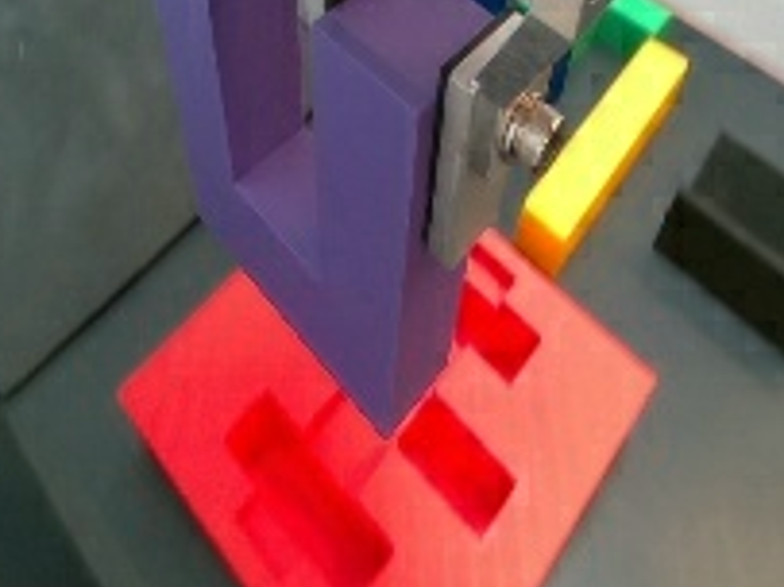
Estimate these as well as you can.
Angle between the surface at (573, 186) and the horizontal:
0°
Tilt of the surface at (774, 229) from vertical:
39°
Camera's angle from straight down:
35°
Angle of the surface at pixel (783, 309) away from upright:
1°
